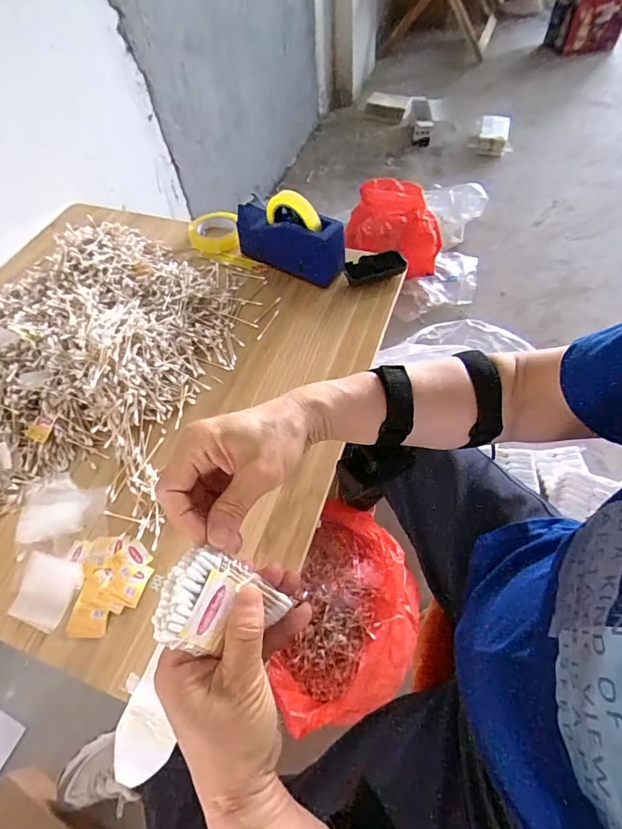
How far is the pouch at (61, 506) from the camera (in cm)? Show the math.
Edge pixels: (18, 518), (107, 493)
Real span ≈ 12.9 cm
Apparent span = √((107 − 18)² + (518 − 493)²) = 92 px
Focal length ≈ 420 px
Depth = focal length × real span ÷ apparent span = 420 × 12.9 ÷ 92 = 58.9 cm
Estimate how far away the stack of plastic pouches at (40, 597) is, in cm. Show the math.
Edge pixels: (62, 557), (34, 628)
Real span ≈ 9.8 cm
Apparent span = √((62 − 34)² + (628 − 557)²) = 76 px
Depth = focal length × real span ÷ apparent span = 420 × 9.8 ÷ 76 = 54.2 cm
